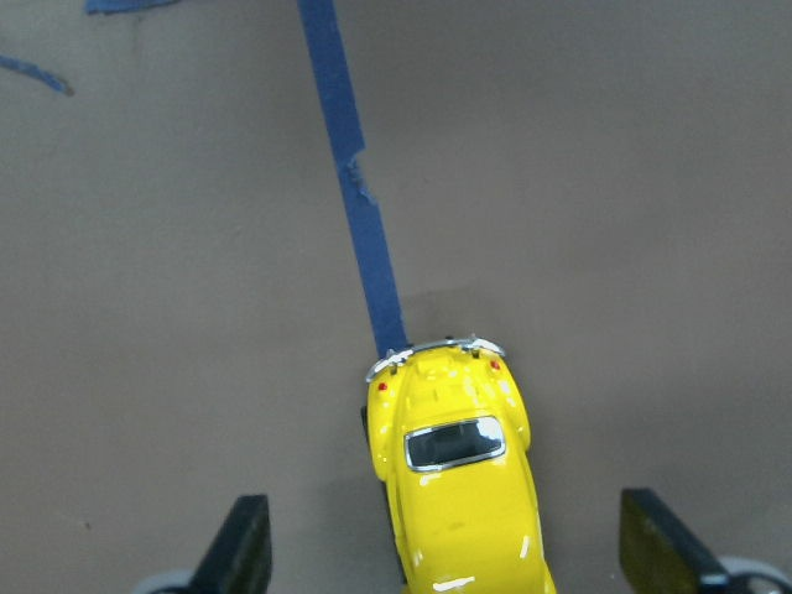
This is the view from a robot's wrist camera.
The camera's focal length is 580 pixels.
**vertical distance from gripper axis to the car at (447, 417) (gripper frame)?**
Roughly 2.4 cm up.

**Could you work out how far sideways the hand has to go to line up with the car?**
Approximately 0.2 cm to the right.

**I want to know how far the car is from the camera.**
Somewhere near 16.0 cm.

